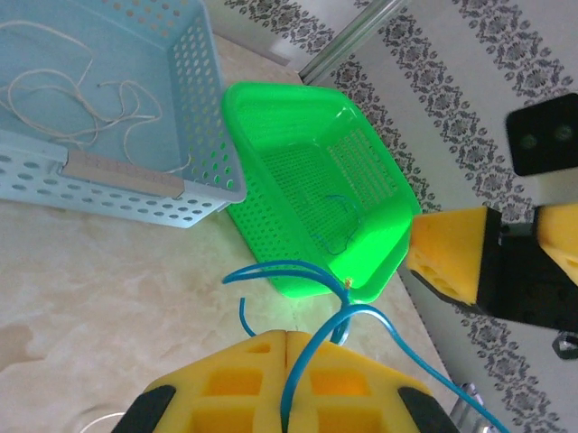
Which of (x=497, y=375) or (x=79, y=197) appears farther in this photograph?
(x=497, y=375)

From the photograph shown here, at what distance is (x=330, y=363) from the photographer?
0.239 ft

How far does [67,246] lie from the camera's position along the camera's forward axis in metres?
0.267

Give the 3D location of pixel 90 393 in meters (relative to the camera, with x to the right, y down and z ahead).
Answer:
(-0.128, 0.116, 0.233)

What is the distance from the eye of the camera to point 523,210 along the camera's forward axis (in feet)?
1.958

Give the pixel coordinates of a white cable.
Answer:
(54,90)

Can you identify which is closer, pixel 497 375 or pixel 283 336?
pixel 283 336

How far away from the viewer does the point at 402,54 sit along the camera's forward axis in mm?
716

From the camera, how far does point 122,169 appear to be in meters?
0.232

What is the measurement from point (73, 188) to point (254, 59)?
1.643 ft

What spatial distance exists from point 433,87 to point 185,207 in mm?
582

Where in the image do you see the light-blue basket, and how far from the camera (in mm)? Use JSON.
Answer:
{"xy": [209, 117], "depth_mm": 369}

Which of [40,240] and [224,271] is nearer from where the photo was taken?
[40,240]

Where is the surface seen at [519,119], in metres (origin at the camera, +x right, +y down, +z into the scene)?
(0.141, -0.060, 0.209)

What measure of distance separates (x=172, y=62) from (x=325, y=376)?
464mm

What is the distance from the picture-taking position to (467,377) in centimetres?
65.6

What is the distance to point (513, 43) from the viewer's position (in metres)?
0.597

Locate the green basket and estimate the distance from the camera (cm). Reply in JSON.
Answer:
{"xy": [270, 117], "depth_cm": 46.6}

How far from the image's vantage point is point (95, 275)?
0.890 feet

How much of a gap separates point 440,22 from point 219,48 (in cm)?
42.2
